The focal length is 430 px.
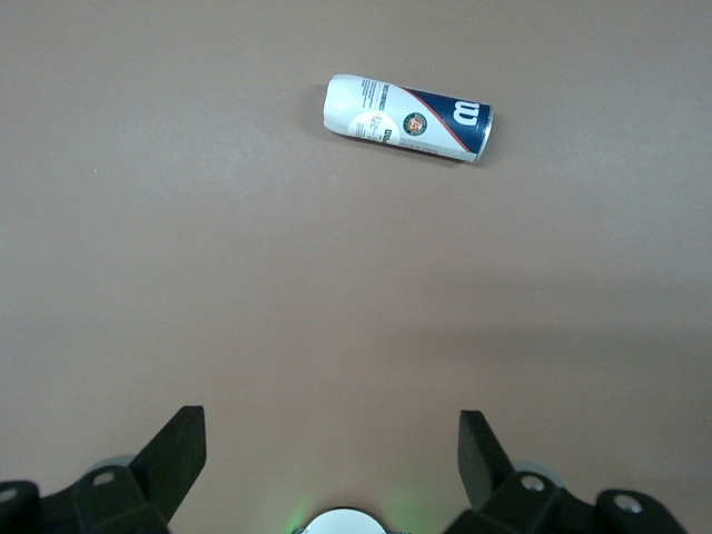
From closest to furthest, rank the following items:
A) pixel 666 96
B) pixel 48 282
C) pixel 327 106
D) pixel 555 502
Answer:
pixel 555 502, pixel 327 106, pixel 666 96, pixel 48 282

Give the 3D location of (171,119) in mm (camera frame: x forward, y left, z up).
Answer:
(615, 269, 218)

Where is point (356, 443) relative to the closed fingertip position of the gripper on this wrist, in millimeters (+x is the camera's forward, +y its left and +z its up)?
(517, -6, -209)

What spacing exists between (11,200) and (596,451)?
3.196 ft

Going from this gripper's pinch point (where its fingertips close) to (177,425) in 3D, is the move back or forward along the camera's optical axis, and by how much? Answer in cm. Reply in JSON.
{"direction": "back", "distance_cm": 3.1}

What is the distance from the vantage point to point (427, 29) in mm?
591

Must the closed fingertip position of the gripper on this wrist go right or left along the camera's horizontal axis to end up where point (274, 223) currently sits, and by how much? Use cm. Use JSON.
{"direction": "left", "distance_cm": 11.5}

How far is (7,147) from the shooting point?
0.625 meters

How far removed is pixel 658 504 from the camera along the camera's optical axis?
0.097m

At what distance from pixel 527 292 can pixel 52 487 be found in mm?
825

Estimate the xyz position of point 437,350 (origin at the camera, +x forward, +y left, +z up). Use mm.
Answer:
(657, -119, -121)

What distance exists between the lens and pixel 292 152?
2.030 ft

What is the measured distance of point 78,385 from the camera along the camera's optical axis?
0.677 metres

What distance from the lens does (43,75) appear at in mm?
609

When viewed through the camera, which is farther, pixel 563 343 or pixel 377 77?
pixel 563 343

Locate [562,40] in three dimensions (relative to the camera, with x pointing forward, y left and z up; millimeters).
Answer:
(588, -279, 318)

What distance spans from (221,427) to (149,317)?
207mm

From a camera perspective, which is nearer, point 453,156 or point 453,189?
point 453,156

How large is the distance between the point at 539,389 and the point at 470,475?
59.0cm

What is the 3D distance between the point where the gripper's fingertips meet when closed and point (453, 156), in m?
0.481

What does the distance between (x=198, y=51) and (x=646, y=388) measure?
830mm

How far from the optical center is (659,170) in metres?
0.611

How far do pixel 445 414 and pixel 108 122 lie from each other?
2.178 ft

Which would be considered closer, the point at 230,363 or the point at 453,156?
the point at 453,156

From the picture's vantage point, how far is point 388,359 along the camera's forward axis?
0.660m

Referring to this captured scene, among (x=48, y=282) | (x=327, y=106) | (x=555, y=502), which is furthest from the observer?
(x=48, y=282)

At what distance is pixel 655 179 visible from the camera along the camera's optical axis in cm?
61.3
